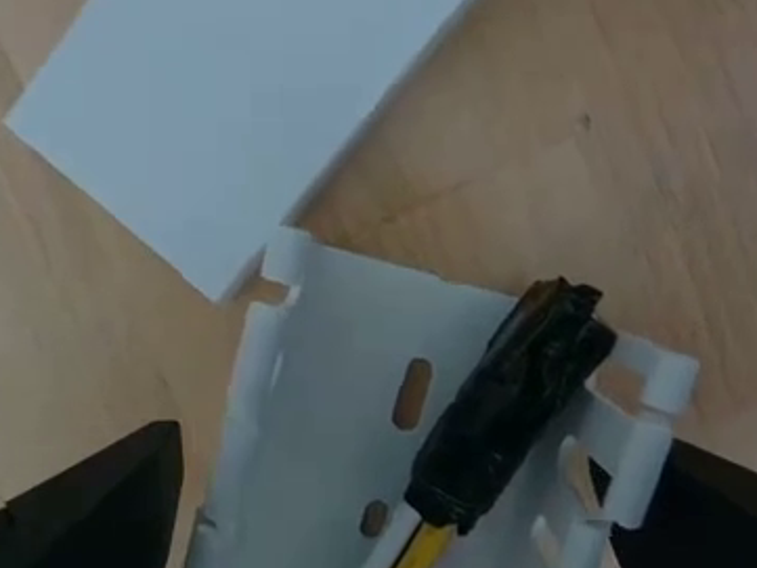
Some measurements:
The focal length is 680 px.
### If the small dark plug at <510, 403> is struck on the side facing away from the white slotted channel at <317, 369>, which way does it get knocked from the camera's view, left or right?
Left.

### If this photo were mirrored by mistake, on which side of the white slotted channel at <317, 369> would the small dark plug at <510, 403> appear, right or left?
Left.

